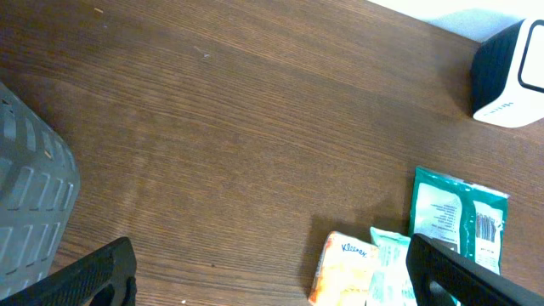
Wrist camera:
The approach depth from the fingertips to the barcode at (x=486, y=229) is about 0.195 m.
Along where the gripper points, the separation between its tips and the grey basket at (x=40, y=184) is 0.089 m.
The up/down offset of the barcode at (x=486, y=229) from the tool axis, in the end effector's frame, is 0.164 m down.
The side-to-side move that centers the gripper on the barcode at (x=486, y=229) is 0.268 m to the right.
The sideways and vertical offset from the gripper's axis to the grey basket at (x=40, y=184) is 0.160 m to the left and 0.030 m down.
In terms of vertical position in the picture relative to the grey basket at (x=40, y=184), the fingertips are further down.
